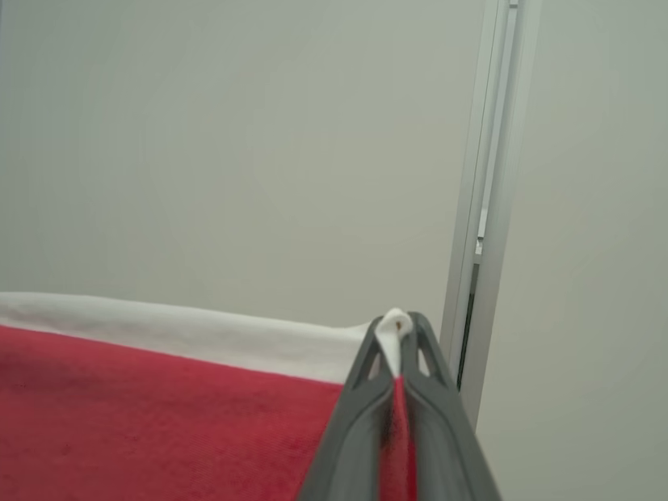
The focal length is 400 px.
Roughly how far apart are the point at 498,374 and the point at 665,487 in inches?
11.02

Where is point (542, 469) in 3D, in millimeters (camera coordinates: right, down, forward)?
(311, 330, 528)

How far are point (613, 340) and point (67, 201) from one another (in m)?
1.000

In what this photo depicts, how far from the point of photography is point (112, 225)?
0.819 meters

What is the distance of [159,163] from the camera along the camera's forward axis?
79.0cm

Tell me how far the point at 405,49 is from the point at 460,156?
189 millimetres

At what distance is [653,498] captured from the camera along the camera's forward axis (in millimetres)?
465

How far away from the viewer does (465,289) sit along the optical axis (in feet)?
1.959

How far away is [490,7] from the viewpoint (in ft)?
1.933

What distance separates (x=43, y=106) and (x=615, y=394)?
1159 mm

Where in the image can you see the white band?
(145, 328)

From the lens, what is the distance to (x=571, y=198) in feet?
1.771

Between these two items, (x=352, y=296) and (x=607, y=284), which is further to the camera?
(x=352, y=296)

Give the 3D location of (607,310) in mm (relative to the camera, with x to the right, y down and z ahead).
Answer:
(390, 84, 510)

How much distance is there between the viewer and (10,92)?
3.057 ft

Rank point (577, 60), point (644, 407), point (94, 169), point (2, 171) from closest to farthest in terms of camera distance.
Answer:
point (644, 407), point (577, 60), point (94, 169), point (2, 171)

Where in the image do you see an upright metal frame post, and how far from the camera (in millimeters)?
(505,171), 579 millimeters

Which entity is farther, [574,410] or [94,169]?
[94,169]

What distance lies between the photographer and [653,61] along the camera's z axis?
0.506 metres
